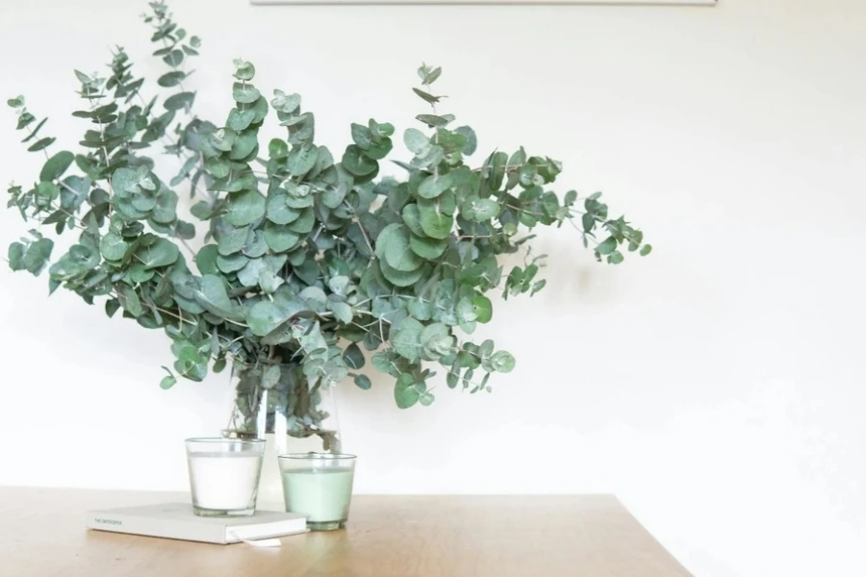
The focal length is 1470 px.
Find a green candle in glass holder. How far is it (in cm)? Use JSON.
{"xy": [318, 488], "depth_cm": 156.4}
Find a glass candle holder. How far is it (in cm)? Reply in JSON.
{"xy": [224, 475], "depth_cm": 152.4}
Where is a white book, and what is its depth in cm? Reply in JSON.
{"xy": [194, 524], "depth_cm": 147.1}
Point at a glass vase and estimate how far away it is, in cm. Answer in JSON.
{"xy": [280, 419], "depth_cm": 161.7}
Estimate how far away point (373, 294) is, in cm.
159.4
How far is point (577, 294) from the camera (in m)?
1.936
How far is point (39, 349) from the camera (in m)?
1.977
